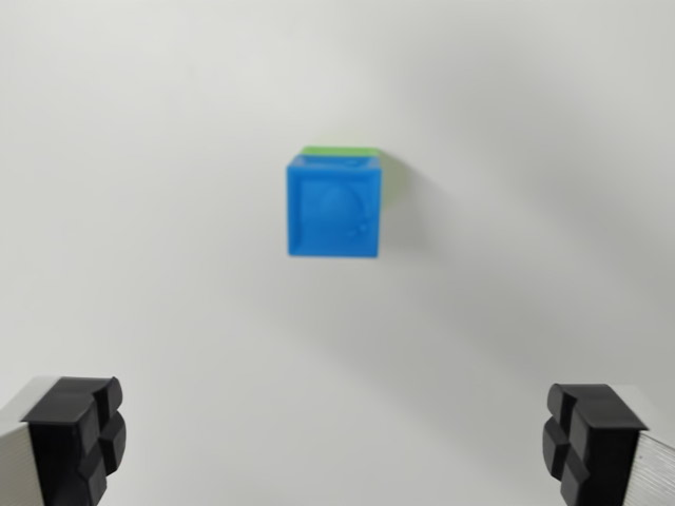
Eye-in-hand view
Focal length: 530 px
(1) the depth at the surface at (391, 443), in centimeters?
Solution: 47.1
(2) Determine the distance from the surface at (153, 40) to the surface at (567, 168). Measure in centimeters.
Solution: 31.4
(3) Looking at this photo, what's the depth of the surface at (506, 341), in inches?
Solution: 17.4
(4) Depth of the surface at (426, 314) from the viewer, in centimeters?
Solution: 43.6
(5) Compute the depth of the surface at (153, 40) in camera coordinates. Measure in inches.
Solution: 14.9
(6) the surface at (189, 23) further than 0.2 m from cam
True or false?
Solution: True.
